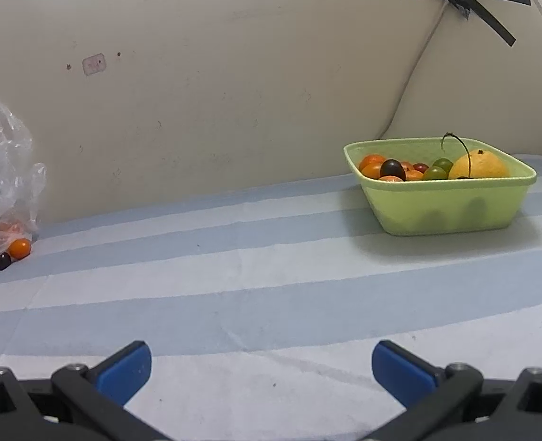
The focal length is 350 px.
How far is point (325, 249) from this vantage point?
0.287 m

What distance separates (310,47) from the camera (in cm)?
40.1

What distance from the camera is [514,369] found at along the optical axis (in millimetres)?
146

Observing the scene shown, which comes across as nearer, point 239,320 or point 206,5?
point 239,320

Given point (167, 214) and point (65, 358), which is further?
point (167, 214)

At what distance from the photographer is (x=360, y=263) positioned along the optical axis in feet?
0.852

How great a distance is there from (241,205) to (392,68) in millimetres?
265

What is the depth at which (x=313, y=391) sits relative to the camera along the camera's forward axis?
6.47 inches

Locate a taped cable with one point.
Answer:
[407,81]

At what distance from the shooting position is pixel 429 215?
0.873ft

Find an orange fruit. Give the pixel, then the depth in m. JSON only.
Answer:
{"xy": [20, 247], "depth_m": 0.382}

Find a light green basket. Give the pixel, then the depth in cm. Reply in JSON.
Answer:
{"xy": [447, 216], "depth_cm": 26.6}

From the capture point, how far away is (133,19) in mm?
371

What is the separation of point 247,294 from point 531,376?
199 millimetres

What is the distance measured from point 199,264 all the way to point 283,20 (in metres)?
0.309

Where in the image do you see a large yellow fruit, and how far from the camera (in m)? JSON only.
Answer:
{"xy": [479, 165], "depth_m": 0.272}

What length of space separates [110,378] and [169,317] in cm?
14.6

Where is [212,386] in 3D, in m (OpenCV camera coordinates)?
(-0.032, 0.090, 0.176)

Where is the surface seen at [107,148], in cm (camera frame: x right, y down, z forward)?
(-22.3, -10.5, 44.4)

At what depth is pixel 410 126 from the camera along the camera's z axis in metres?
0.447

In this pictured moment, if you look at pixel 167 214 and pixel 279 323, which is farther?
pixel 167 214
